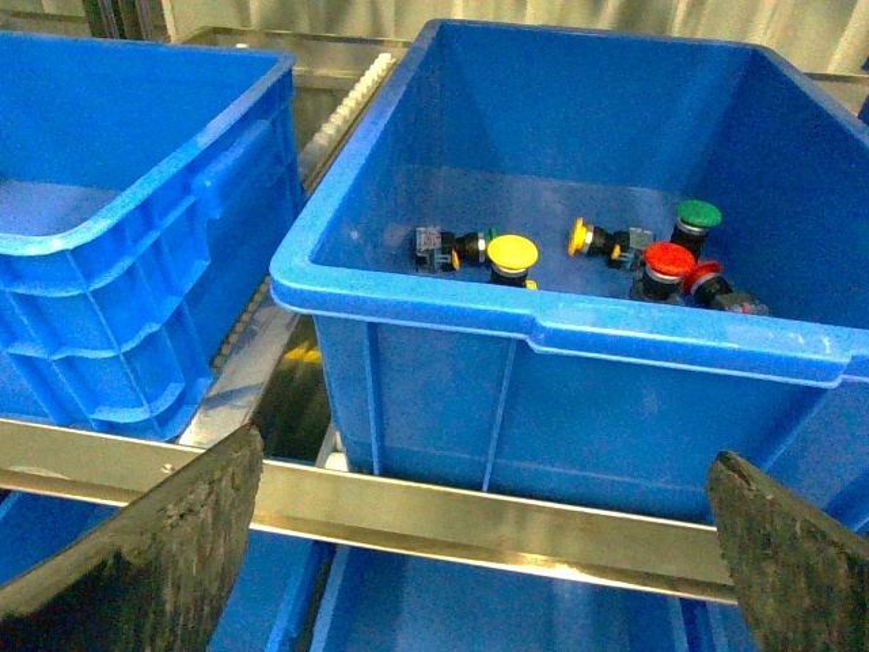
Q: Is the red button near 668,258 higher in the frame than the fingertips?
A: Yes.
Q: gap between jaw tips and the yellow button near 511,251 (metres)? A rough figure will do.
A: About 0.34 m from the yellow button near 511,251.
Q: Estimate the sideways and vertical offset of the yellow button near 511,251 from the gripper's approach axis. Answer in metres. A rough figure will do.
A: Shift 0.05 m to the right and 0.09 m down.
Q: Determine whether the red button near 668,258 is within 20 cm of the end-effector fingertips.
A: no
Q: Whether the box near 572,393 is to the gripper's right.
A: yes
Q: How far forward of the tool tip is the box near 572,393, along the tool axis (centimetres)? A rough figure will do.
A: 13 cm.
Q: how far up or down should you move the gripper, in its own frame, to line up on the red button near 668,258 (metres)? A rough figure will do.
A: The TCP, moving up or down in the gripper's frame to center on the red button near 668,258, needs to go 0.10 m down.
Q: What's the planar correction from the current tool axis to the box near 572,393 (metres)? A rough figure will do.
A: In the tool frame, pointing the fingers straight at the box near 572,393 calls for a shift of 0.06 m to the right and 0.08 m down.
